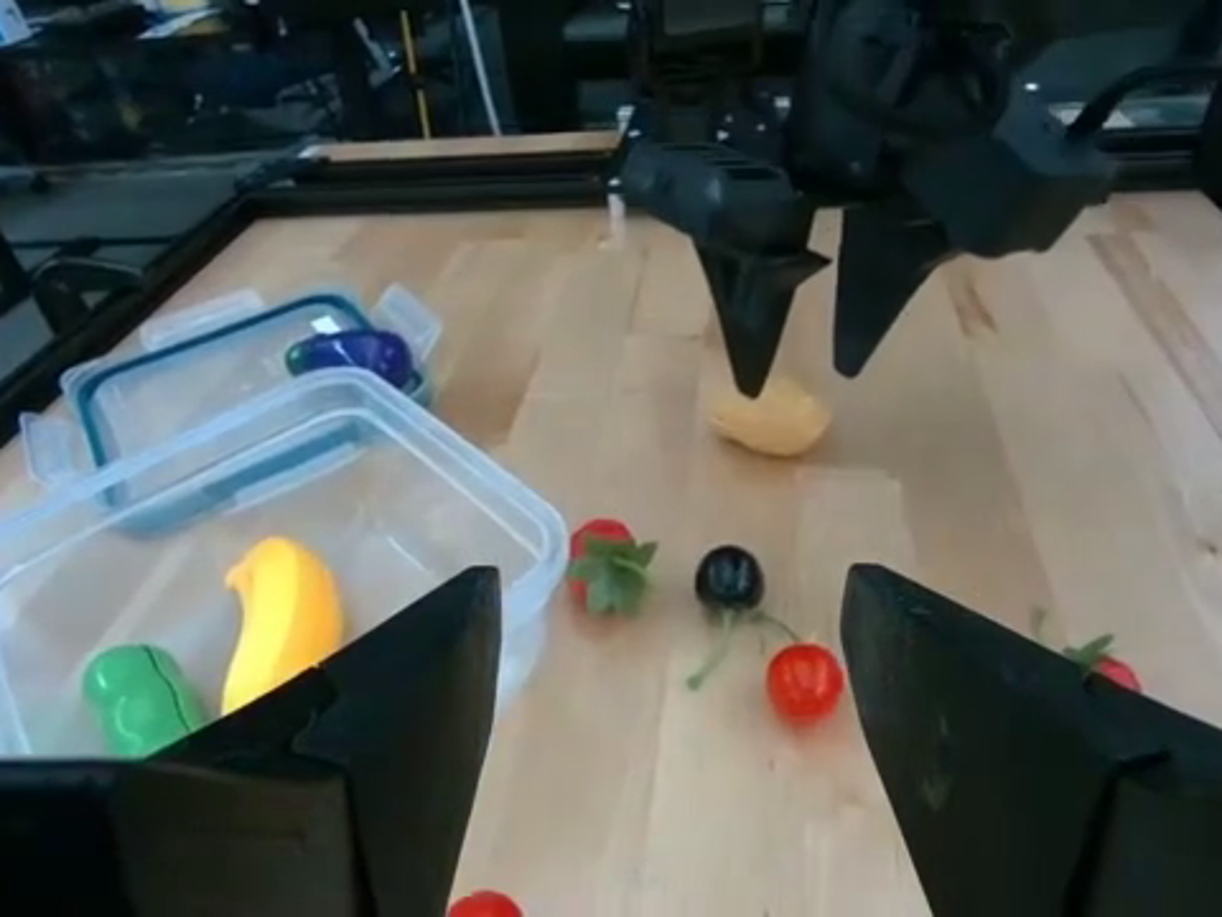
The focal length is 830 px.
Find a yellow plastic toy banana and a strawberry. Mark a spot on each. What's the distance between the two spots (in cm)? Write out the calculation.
Yellow plastic toy banana: at (278, 576), depth ≈ 29.9 cm
Strawberry: at (607, 574), depth ≈ 30.5 cm
Difference across the image ≈ 12.0 cm
Depth difference = 30.5 - 29.9 = 0.6 cm
Total distance = √(difference across the image² + depth difference²) = √(12.0² + 0.6²) = 12.0 cm
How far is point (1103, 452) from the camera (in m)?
0.36
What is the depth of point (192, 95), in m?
3.09
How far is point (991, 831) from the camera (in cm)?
7.3
